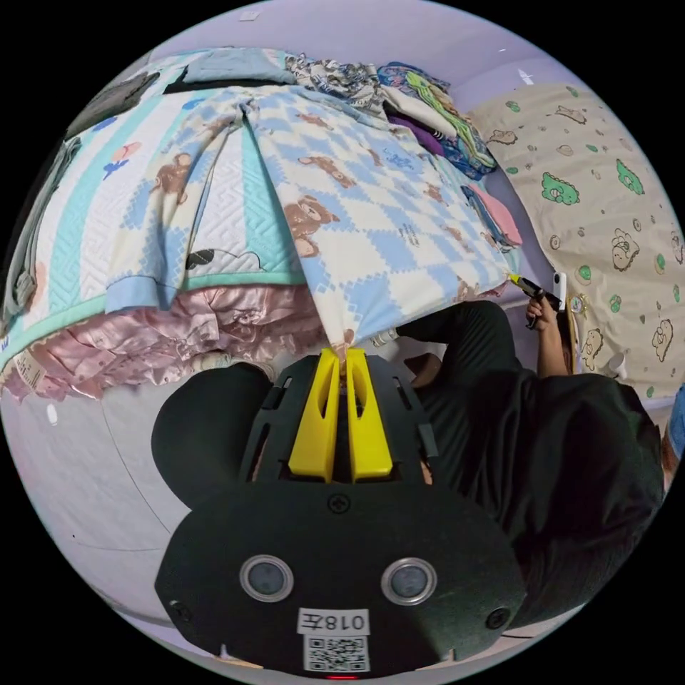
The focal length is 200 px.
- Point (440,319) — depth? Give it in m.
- Estimated at 0.73 meters.
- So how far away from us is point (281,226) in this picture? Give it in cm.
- That's 26 centimeters.
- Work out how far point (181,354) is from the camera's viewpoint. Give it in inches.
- 17 inches.
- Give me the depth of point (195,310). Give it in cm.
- 26 centimeters from the camera.
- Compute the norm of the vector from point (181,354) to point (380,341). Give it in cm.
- Around 88 centimeters, point to point.
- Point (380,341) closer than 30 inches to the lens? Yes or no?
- No
